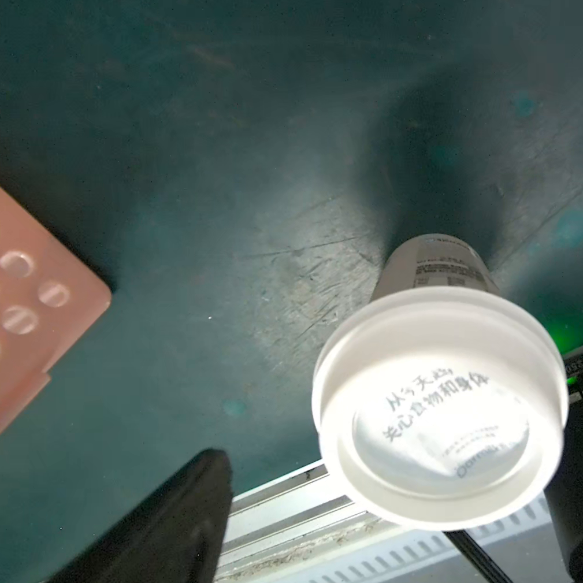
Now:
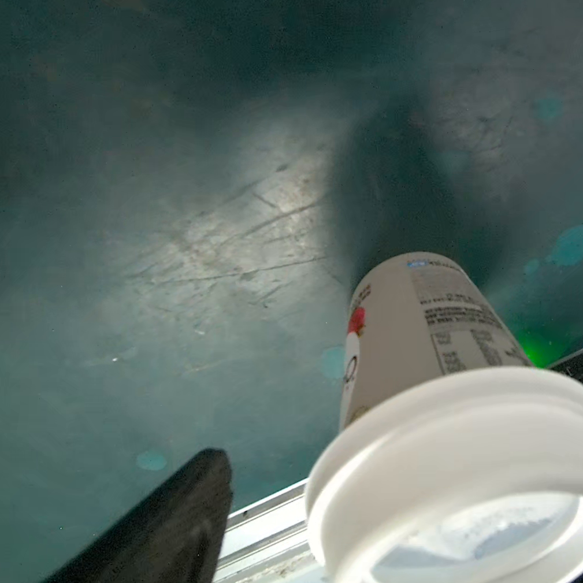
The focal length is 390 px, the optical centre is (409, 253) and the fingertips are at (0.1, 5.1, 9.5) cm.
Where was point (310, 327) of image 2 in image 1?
[347, 298]
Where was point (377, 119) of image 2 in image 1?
[382, 124]
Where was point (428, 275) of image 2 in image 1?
[431, 246]
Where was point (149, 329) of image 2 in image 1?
[231, 293]
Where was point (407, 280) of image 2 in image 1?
[414, 250]
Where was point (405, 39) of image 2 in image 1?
[397, 64]
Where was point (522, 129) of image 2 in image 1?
[503, 124]
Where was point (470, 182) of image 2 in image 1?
[467, 172]
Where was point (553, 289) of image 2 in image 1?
[562, 270]
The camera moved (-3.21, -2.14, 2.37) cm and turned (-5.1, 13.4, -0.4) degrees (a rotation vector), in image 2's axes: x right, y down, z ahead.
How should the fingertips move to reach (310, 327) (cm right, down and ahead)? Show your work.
Match in image 1: (347, 298)
Lens distortion: small
Corrected for the turn = (347, 298) rotated by (5.1, -13.4, 0.4) degrees = (248, 264)
Disparity in y = 264 - 327 = -63 px
Pixels from centre = 264 - 253 = 11 px
Depth = (focal length × move down - pixels from centre × move ahead) / disparity = (390 × (-2.14) - 11 × 2.37) / (-63) = (-834.6 - 26.07) / (-63) = -860.67 / (-63) = 13.7 cm
Right of the camera ≈ -3.5 cm
Down from the camera ≈ 2.4 cm
Offset = (right, down, depth) - fingertips = (-3.5, 2.4, 13.7) - (0.1, 5.1, 9.5) = (-3.6, -2.7, 4.2) cm
Between the fingers? no
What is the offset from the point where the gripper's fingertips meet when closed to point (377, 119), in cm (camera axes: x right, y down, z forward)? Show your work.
Match in image 1: (382, 124)
Lens distortion: small
Corrected for the turn = (382, 124) rotated by (5.1, -13.4, 0.4) degrees = (285, 77)
Disparity in x = 285 - 377 = -92 px
Pixels from centre = 285 - 409 = -124 px
Depth = (focal length × move right - pixels from centre × move ahead) / disparity = (390 × (-3.21) - (-124) × 2.37) / (-92) = (-1251.9 - (-293.88)) / (-92) = -958.02 / (-92) = 10.4 cm
Right of the camera ≈ -0.9 cm
Down from the camera ≈ -3.3 cm
Offset = (right, down, depth) - fingertips = (-0.9, -3.3, 10.4) - (0.1, 5.1, 9.5) = (-1.0, -8.4, 0.9) cm
Between the fingers? no
